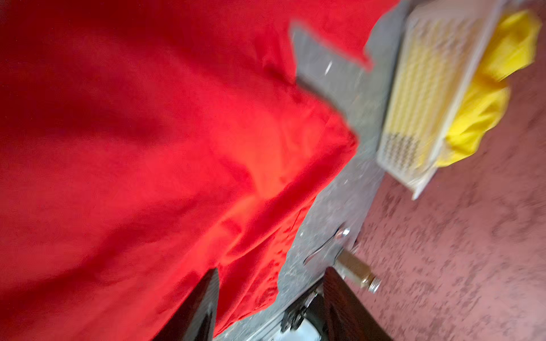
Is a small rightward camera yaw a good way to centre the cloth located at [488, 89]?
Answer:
Yes
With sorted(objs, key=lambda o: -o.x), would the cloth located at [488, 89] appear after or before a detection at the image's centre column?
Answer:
Before
